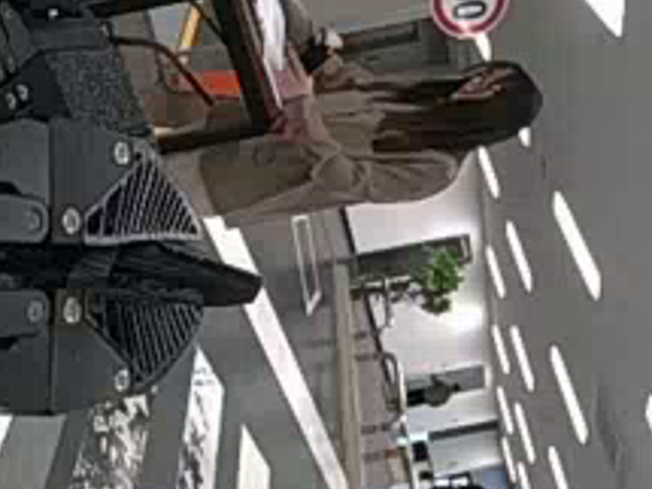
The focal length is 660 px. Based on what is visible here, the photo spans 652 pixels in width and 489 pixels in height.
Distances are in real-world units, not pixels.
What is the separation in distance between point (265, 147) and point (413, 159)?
379 millimetres

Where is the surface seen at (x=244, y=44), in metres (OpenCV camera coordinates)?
(-0.156, -0.394, 1.335)

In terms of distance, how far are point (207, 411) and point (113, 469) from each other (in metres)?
1.04

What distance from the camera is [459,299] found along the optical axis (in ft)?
34.95

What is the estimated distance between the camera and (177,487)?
288.6 cm

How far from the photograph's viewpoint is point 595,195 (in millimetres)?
5227

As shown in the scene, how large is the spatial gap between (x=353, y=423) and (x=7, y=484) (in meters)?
6.03

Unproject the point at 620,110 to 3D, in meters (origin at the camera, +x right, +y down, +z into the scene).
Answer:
(2.043, -0.931, 4.373)

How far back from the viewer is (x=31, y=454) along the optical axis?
1.99 metres

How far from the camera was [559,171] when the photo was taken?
625.6 centimetres

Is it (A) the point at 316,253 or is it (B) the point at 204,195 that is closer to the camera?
(B) the point at 204,195

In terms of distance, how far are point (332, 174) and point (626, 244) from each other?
3.82 metres

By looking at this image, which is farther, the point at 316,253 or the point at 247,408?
the point at 316,253

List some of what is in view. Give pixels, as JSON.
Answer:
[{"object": "black packet", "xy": [228, 287]}]

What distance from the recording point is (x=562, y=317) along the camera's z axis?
7155mm

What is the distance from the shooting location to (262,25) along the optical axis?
140.8 cm

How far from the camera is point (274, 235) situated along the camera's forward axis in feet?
19.59

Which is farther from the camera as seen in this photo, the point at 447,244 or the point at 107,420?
the point at 447,244
